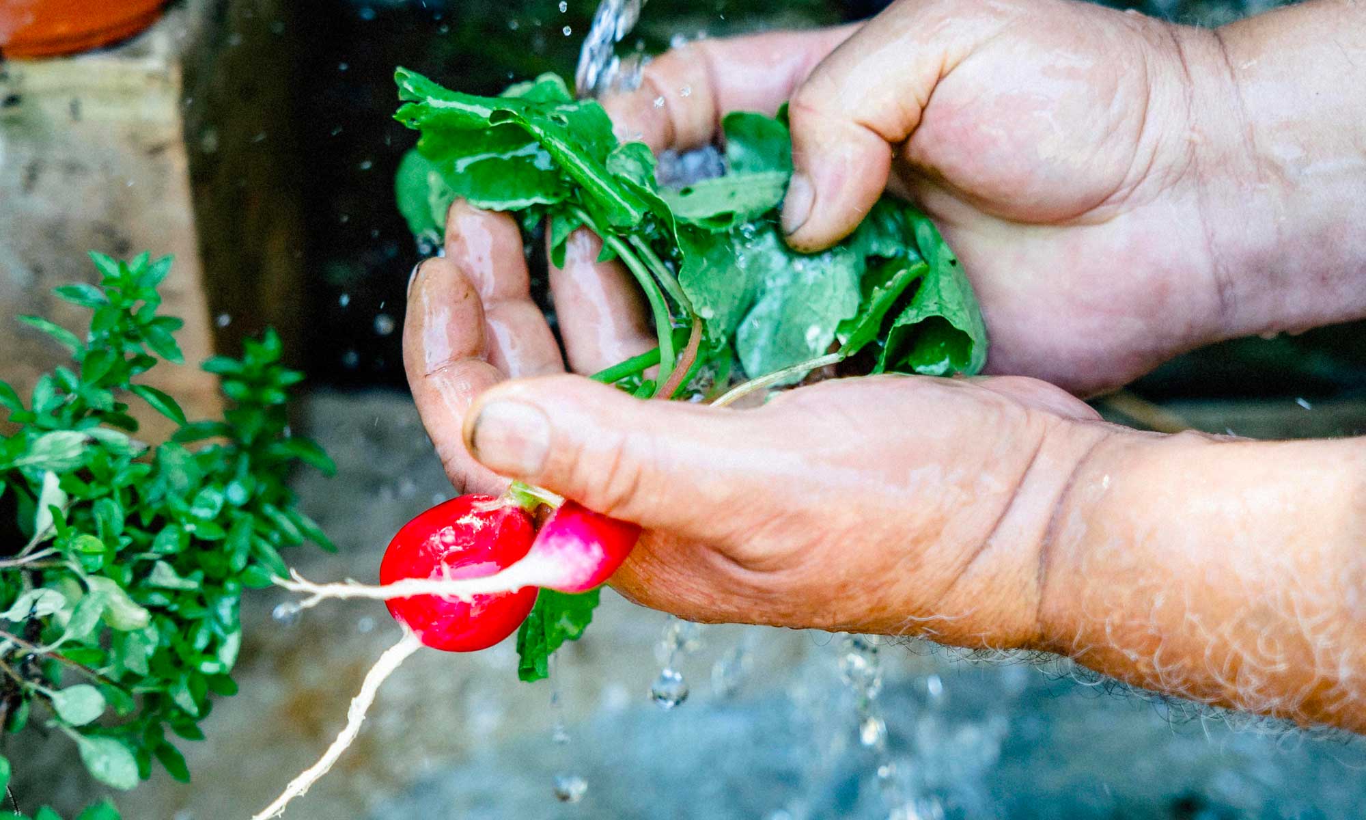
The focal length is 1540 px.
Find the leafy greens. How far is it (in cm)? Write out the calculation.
Position in the image: (686, 253)
Endpoints: (399, 117), (977, 367)
Apparent size = √((977 - 399)² + (367 - 117)²) = 630 px
Actual size ≈ 16.6 cm
Depth = focal length × actual size / apparent size = 1540 × 16.6 / 630 = 40.6 cm
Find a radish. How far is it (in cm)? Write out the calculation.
Position in the image: (460, 556)
Endpoints: (438, 648), (481, 495)
Apparent size = √((481 - 438)² + (648 - 495)²) = 159 px
Actual size ≈ 3.4 cm
Depth = focal length × actual size / apparent size = 1540 × 3.4 / 159 = 32.9 cm
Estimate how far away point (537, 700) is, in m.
0.56
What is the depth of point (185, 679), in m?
0.39
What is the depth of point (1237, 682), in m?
0.35
